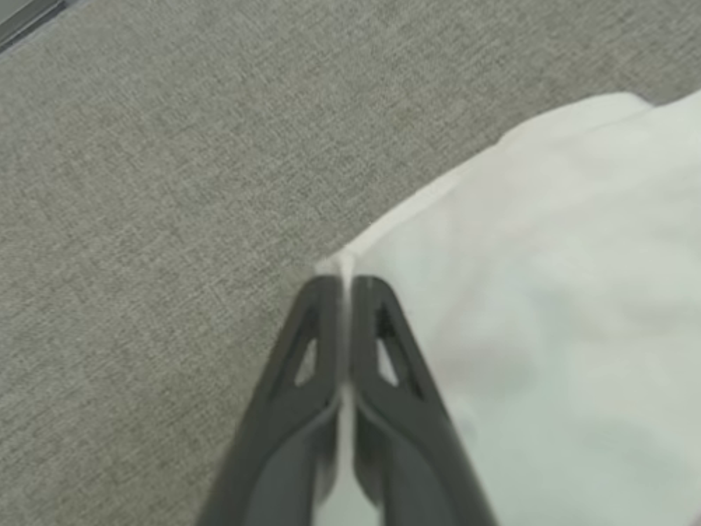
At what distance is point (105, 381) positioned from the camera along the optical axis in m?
0.156

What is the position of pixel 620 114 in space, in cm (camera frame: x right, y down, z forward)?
(6.4, -3.5, 16.4)

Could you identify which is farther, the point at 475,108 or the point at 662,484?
the point at 475,108

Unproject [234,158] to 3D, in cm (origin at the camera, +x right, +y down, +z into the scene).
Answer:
(-2.9, -2.6, 17.2)

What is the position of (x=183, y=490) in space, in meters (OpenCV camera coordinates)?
(-0.036, 0.050, 0.148)

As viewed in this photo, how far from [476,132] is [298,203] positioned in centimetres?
4.7

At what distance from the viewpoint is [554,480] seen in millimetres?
143

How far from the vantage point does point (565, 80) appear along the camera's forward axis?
0.170 meters

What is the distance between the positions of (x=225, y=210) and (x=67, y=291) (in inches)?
1.70

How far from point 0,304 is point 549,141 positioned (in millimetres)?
139

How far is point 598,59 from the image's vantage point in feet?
0.562

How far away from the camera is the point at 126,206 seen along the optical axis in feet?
0.558

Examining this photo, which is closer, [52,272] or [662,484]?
[662,484]

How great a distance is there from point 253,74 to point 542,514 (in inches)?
5.00

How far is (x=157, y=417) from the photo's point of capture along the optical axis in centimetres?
15.3

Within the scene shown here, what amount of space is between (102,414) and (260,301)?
1.74 inches

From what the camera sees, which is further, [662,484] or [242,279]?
[242,279]

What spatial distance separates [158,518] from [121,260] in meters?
0.061

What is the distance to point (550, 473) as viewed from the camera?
144 mm

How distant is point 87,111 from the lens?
18.3 cm

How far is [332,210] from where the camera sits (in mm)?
164

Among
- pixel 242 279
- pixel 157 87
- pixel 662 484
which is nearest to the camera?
pixel 662 484

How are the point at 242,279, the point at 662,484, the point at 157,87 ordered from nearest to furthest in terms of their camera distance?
1. the point at 662,484
2. the point at 242,279
3. the point at 157,87
